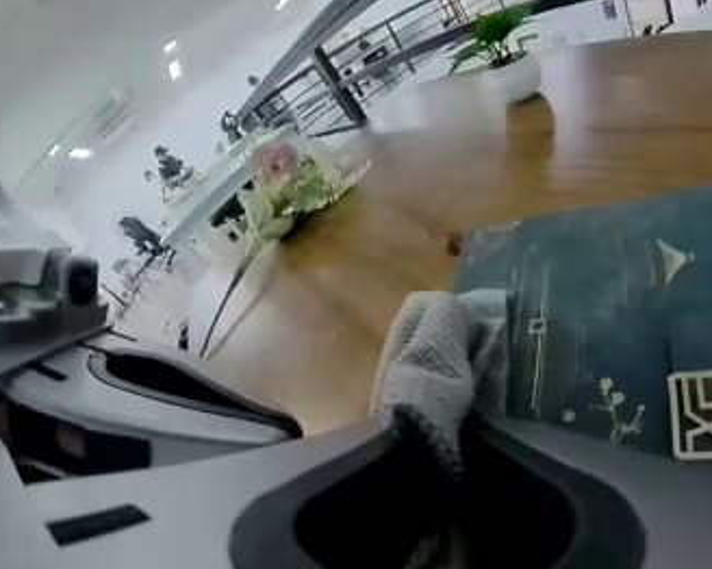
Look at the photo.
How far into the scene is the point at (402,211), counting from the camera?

27.1 cm

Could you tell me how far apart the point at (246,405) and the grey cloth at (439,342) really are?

8.1 cm

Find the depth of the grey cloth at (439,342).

10.6 cm

